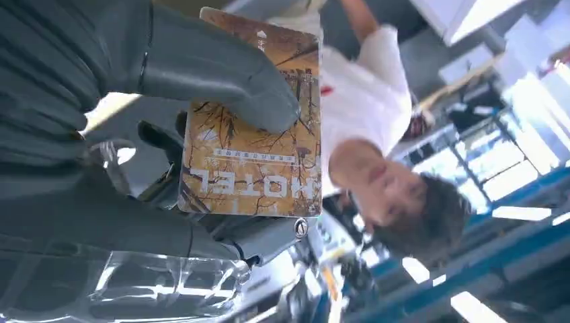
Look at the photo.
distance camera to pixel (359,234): 194.7 cm
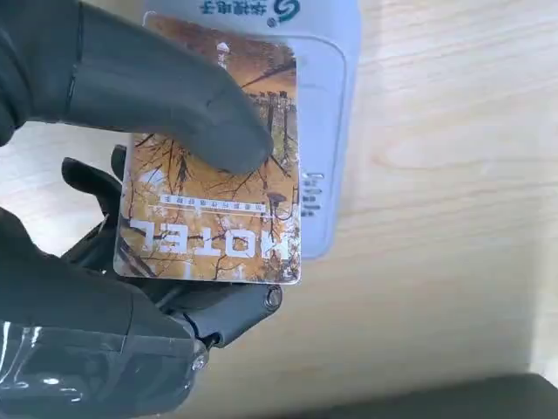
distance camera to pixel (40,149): 18.5 cm
